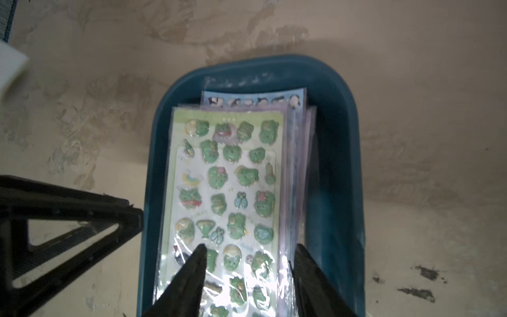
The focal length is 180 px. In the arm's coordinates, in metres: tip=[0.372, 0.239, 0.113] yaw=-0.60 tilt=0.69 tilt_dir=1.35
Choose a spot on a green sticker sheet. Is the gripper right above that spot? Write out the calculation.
Green sticker sheet: at (222, 189)
Where the gripper would land: (269, 235)
Error right in the picture ≈ -0.040 m
Error up in the picture ≈ 0.034 m
Picture right, in the arm's axes = (cos(yaw), sin(yaw)) = (cos(-0.60), sin(-0.60)) = (0.825, -0.565)
Picture up, in the arm's axes = (-sin(yaw), cos(yaw)) = (0.565, 0.825)
Move = error right × picture right + error up × picture up = -0.040 × (0.825, -0.565) + 0.034 × (0.565, 0.825) = (-0.014, 0.051) m
New position = tip + move = (0.372, 0.239) + (-0.014, 0.051) = (0.358, 0.290) m
Length of the move = √((-0.014)² + 0.051²) = 0.053 m
Lined up (within 0.02 m)? 0.053 ≥ 0.02, so no
